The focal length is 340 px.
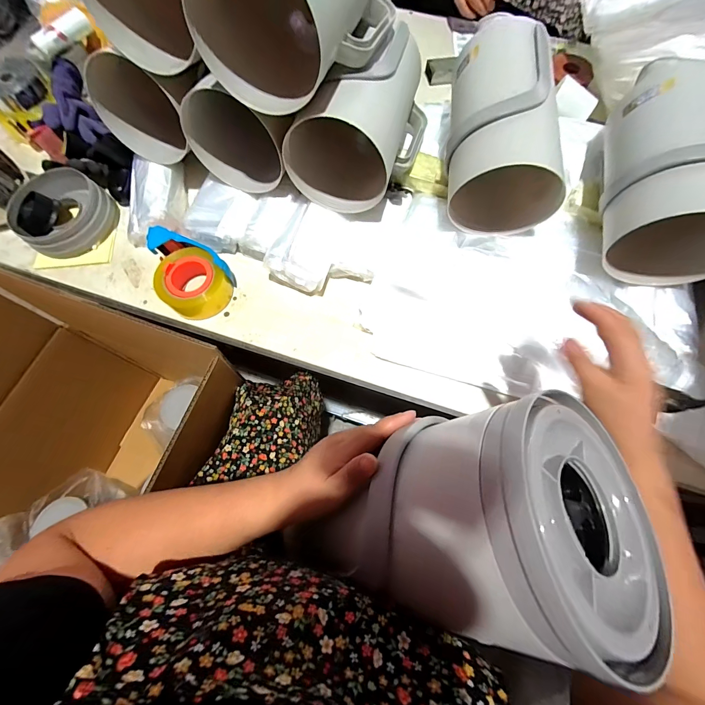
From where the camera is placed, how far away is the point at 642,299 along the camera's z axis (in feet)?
1.74

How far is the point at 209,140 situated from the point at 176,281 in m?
0.22

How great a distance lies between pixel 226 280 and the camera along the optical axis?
0.55 metres

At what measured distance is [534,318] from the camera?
0.50 meters

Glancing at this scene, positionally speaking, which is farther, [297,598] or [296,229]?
[296,229]

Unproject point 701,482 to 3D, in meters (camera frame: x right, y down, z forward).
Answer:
(0.517, 0.192, 0.496)

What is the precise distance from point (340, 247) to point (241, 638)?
0.50m

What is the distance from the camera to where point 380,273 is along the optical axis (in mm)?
554

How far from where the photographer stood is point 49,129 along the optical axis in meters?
0.62

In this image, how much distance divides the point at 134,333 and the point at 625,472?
104.1 cm

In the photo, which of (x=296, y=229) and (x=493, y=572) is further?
(x=296, y=229)

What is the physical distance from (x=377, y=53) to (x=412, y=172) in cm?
17.2

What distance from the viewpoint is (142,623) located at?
205mm

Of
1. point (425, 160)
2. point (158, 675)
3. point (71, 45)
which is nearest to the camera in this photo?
point (158, 675)

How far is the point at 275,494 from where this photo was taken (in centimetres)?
30.1

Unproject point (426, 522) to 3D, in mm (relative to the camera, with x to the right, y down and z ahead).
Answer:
(49, 112, 221)

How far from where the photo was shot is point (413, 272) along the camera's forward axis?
0.55 metres

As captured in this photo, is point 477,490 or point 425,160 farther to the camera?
point 425,160

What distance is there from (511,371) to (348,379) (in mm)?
248

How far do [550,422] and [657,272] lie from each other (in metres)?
0.44

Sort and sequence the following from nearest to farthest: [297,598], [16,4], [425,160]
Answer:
1. [297,598]
2. [425,160]
3. [16,4]

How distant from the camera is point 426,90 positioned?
29.93 inches

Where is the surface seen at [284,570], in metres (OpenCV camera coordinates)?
(-0.055, 0.177, 0.272)
